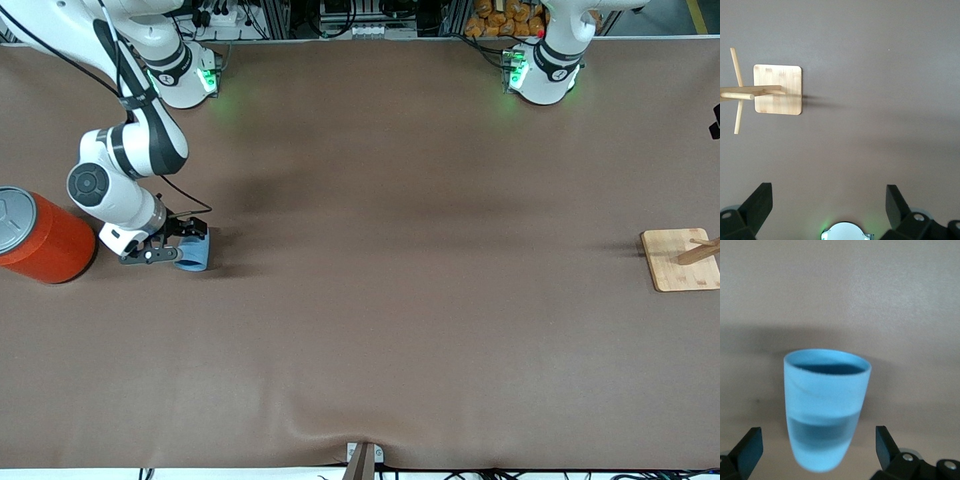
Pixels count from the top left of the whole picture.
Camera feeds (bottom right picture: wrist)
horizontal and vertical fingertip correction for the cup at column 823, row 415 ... Right 0.004 metres; up 0.013 metres.
